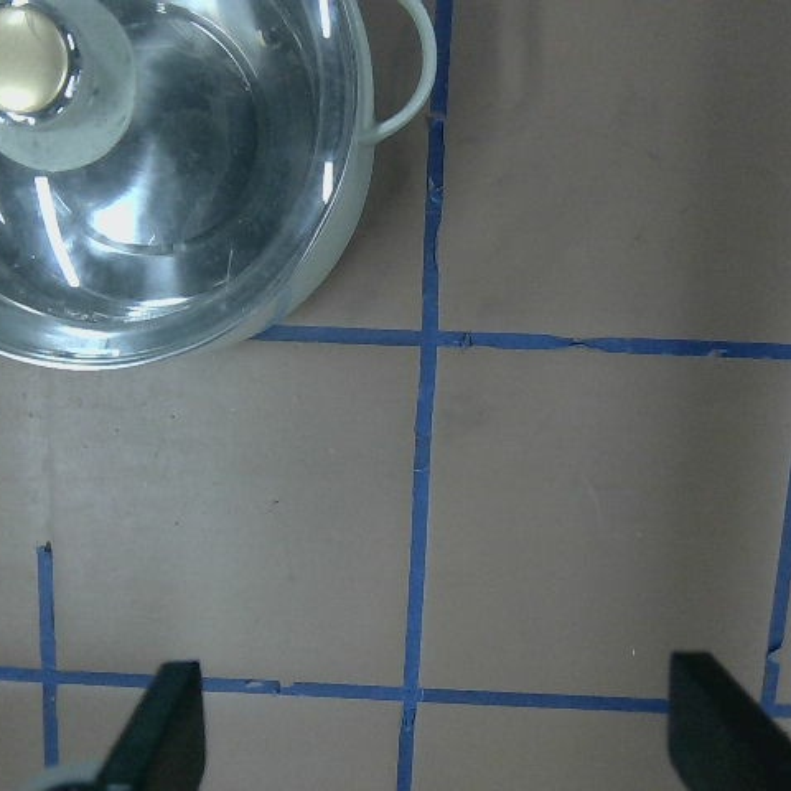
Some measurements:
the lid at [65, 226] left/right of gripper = left
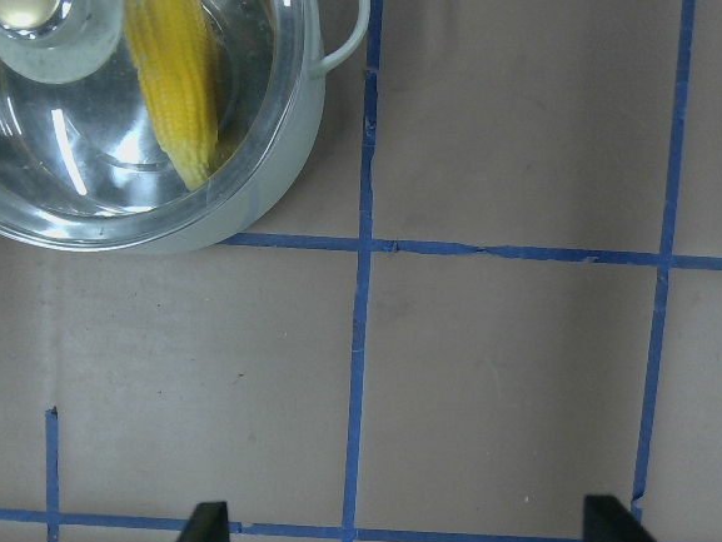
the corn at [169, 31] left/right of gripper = left
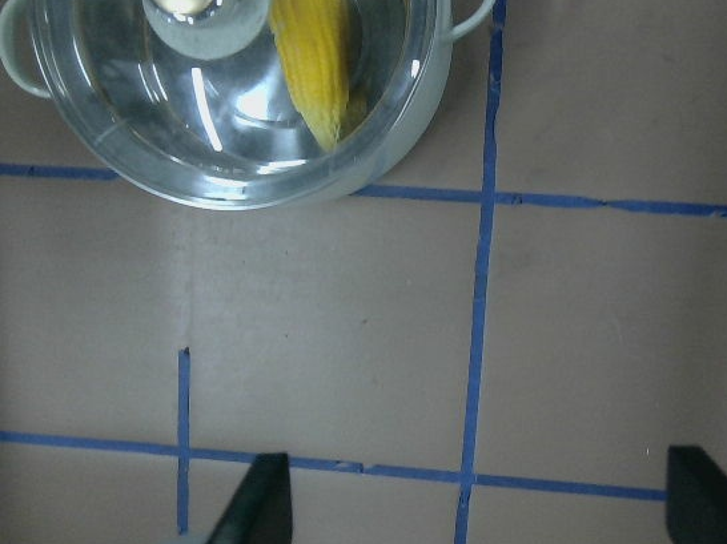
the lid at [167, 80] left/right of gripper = left
